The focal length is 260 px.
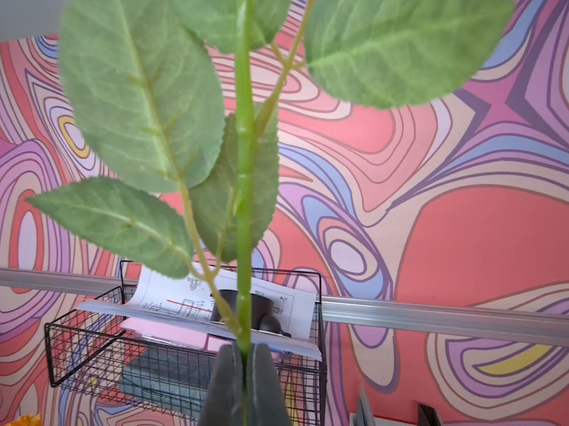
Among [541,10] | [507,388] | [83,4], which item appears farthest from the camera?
[507,388]

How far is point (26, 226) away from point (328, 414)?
2.382 feet

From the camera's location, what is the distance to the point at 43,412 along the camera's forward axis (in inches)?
21.64

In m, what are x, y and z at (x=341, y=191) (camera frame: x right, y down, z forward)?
(0.092, -0.034, 0.456)

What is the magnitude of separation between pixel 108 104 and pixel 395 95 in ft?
0.25

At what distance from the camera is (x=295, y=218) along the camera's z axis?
1.539 feet

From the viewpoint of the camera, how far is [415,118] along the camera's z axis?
43.2 centimetres

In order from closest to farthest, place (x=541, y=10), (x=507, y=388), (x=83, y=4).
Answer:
(x=83, y=4)
(x=541, y=10)
(x=507, y=388)

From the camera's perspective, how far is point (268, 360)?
0.08 meters

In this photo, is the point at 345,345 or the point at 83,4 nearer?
the point at 83,4

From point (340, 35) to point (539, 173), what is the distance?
0.48 m

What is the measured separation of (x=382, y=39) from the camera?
66 mm

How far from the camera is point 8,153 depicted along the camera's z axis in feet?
1.67

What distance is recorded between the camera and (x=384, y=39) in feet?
0.21

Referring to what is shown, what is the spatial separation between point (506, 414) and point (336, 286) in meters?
0.29

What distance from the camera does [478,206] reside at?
0.43 m

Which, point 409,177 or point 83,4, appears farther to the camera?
point 409,177

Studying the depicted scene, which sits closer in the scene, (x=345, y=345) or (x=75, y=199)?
(x=75, y=199)

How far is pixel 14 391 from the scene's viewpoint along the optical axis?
55.3 centimetres

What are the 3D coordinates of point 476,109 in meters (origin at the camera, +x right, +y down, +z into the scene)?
(0.273, -0.141, 0.420)

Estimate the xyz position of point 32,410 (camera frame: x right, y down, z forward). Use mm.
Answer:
(-604, 444, 552)

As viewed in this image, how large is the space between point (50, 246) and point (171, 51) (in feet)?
2.21

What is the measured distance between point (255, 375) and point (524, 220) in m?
0.49
